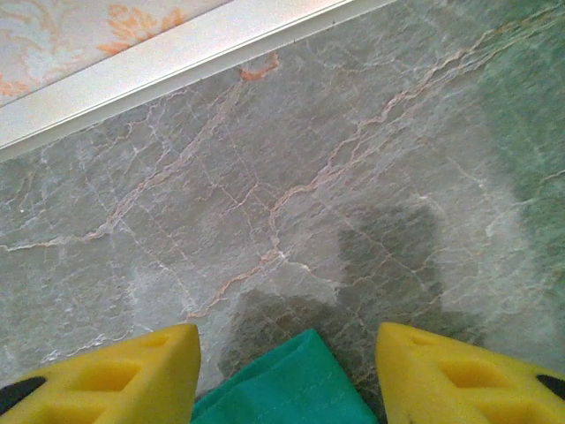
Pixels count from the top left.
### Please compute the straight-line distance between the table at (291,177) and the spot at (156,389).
68mm

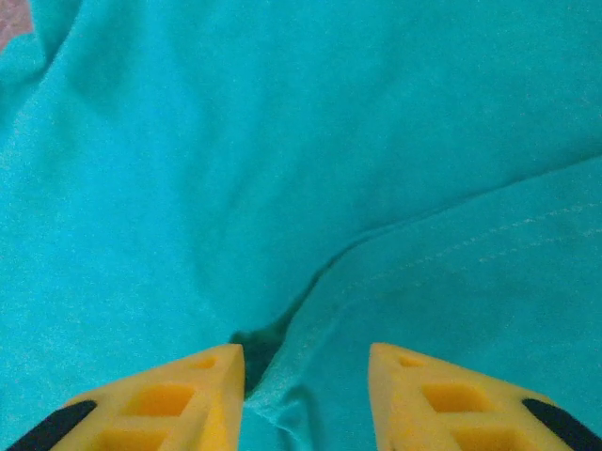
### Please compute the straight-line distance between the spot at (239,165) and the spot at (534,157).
83mm

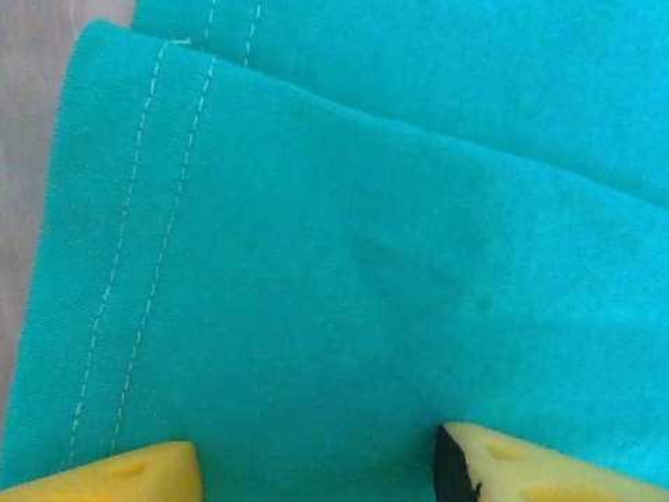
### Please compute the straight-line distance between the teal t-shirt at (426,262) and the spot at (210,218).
36mm

